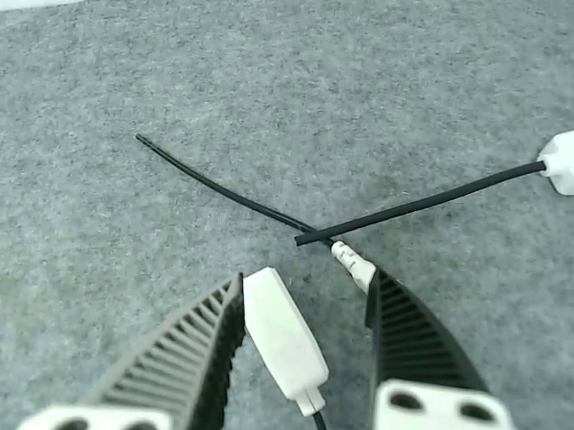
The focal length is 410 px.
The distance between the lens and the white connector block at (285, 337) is 157 mm.
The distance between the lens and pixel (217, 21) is 283 mm.
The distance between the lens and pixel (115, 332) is 186 mm.
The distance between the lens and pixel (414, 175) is 221 mm.
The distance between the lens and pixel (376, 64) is 261 mm.
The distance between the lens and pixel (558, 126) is 234 mm.
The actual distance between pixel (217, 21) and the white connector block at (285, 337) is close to 227 mm.
